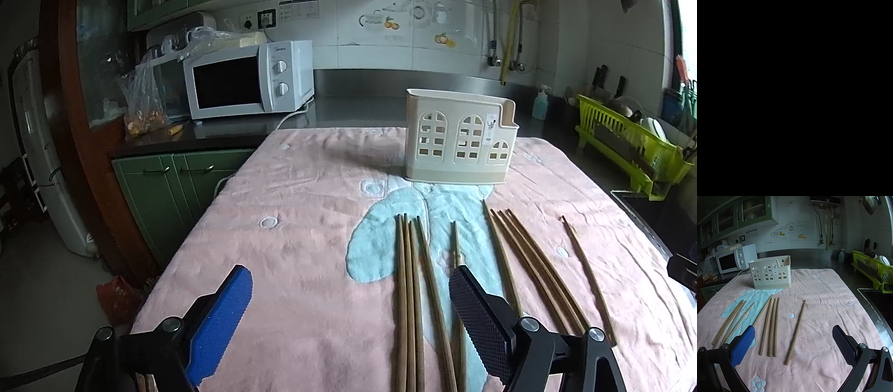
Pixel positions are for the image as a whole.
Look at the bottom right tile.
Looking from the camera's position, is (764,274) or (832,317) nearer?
(832,317)

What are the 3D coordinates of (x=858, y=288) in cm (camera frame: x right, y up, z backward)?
(36.2, 3.7, -46.4)

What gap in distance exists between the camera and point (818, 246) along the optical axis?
107.0 cm

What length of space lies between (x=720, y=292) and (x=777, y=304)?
1.426 feet

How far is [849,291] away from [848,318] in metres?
0.189

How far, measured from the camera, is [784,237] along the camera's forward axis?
103.1cm

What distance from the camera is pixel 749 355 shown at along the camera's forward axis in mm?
182

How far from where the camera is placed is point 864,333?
20.8 cm

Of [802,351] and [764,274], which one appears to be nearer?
[802,351]

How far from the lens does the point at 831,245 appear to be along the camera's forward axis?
3.414 feet

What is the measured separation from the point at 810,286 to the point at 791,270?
10.79 inches

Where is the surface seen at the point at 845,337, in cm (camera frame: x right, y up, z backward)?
(4.9, -4.1, -7.5)

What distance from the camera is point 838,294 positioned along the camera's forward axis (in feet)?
1.251

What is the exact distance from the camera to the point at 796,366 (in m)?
0.164

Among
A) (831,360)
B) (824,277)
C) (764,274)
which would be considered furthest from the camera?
(824,277)

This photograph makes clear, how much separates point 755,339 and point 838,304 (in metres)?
0.300

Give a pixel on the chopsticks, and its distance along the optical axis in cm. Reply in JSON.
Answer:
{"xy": [771, 326], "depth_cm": 25.7}

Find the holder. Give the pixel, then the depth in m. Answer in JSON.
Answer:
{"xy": [771, 274], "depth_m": 0.418}

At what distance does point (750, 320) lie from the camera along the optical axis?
0.287 metres
